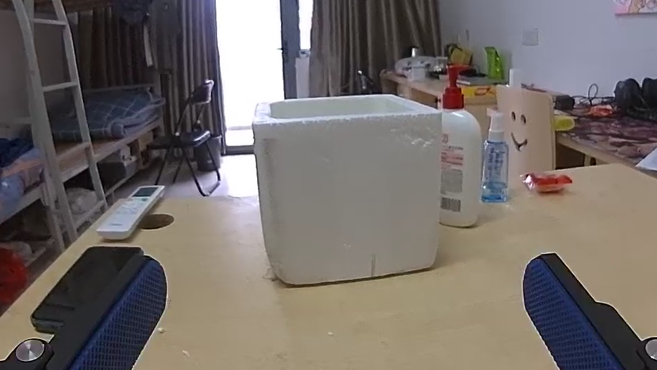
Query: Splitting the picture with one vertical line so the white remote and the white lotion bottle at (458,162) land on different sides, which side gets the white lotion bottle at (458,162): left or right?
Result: Right.
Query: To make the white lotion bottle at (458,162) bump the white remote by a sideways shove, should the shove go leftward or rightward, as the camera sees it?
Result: Leftward.
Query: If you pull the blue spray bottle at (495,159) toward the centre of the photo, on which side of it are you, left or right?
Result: Left.
